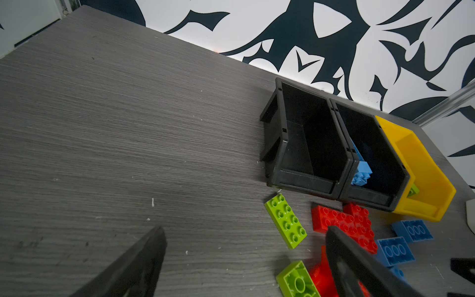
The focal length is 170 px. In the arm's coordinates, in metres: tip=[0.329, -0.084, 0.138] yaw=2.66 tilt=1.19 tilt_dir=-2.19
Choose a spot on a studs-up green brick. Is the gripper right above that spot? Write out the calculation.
Studs-up green brick: pixel (292, 231)
Spot straight below the gripper: (204, 265)
Gap right in the picture ≈ 0.115 m
Gap up in the picture ≈ 0.037 m
Picture right, in the arm's axes = (cos(yaw), sin(yaw)) = (cos(2.66), sin(2.66)) = (-0.886, 0.463)
Picture up, in the arm's axes = (-sin(yaw), cos(yaw)) = (-0.463, -0.886)
Move = gap right × picture right + gap up × picture up = 0.115 × (-0.886, 0.463) + 0.037 × (-0.463, -0.886) = (-0.119, 0.020) m
New position = tip + move = (0.329, -0.084) + (-0.119, 0.020) = (0.210, -0.064) m
Distance to move = √((-0.119)² + 0.020²) = 0.121 m
Lined up (within 0.02 m)? 0.121 ≥ 0.02, so no
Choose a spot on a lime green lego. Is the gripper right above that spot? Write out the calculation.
Lime green lego: pixel (294, 281)
Spot straight below the gripper: (204, 265)
Gap right in the picture ≈ 0.099 m
Gap up in the picture ≈ -0.014 m
Picture right, in the arm's axes = (cos(yaw), sin(yaw)) = (cos(2.66), sin(2.66)) = (-0.886, 0.463)
Picture up, in the arm's axes = (-sin(yaw), cos(yaw)) = (-0.463, -0.886)
Move = gap right × picture right + gap up × picture up = 0.099 × (-0.886, 0.463) + (-0.014) × (-0.463, -0.886) = (-0.081, 0.058) m
New position = tip + move = (0.329, -0.084) + (-0.081, 0.058) = (0.248, -0.026) m
Distance to move = √((-0.081)² + 0.058²) = 0.100 m
Lined up (within 0.02 m)? 0.100 ≥ 0.02, so no
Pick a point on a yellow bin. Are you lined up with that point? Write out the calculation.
Yellow bin: pixel (426, 205)
Spot straight below the gripper: (204, 265)
Gap right in the picture ≈ 0.403 m
Gap up in the picture ≈ 0.093 m
Picture right, in the arm's axes = (cos(yaw), sin(yaw)) = (cos(2.66), sin(2.66)) = (-0.886, 0.463)
Picture up, in the arm's axes = (-sin(yaw), cos(yaw)) = (-0.463, -0.886)
Move = gap right × picture right + gap up × picture up = 0.403 × (-0.886, 0.463) + 0.093 × (-0.463, -0.886) = (-0.400, 0.104) m
New position = tip + move = (0.329, -0.084) + (-0.400, 0.104) = (-0.071, 0.020) m
Distance to move = √((-0.400)² + 0.104²) = 0.413 m
Lined up (within 0.02 m)? 0.413 ≥ 0.02, so no
